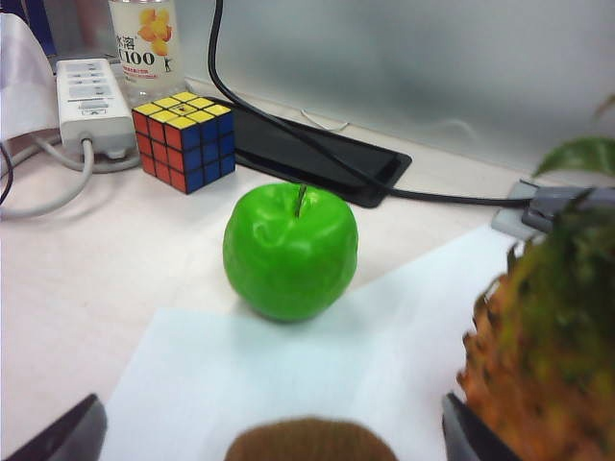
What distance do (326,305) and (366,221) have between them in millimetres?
120

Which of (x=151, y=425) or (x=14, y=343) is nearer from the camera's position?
(x=151, y=425)

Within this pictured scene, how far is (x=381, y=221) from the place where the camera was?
1.147 ft

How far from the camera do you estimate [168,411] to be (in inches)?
8.29

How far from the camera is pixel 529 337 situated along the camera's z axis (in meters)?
0.153

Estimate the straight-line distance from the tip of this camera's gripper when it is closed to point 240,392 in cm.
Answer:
13.6

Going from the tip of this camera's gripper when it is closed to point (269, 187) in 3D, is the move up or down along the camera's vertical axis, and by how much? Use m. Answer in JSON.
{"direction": "up", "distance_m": 0.061}

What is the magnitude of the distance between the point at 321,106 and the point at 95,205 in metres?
0.278

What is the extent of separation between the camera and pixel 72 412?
0.085m

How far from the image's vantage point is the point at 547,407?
0.495ft

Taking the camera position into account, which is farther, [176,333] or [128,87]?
[128,87]

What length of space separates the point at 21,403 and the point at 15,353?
0.107ft

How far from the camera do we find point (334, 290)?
0.781 ft

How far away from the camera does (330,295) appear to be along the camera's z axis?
0.238 metres

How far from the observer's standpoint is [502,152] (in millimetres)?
439

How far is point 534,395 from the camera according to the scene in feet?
0.505

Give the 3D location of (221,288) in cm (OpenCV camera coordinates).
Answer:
(-5.8, 3.8, 27.8)

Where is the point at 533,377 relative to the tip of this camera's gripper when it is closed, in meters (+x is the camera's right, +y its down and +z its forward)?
(0.086, 0.015, 0.057)

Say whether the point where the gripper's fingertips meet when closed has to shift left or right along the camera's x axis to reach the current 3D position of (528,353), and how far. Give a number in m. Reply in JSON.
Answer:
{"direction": "right", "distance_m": 0.084}

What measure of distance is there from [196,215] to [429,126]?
0.869 feet

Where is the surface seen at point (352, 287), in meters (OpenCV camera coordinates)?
(0.026, 0.039, 0.287)

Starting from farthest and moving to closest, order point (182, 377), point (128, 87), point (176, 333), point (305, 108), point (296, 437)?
point (305, 108) → point (128, 87) → point (176, 333) → point (182, 377) → point (296, 437)

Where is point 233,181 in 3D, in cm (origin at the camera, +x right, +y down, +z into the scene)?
(-7.0, -4.1, 38.1)

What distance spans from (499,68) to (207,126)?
26.9 centimetres

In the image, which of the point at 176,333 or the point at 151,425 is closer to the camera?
the point at 151,425

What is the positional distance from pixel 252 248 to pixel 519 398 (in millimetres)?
134

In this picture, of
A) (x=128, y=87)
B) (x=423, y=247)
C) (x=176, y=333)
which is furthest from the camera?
(x=128, y=87)
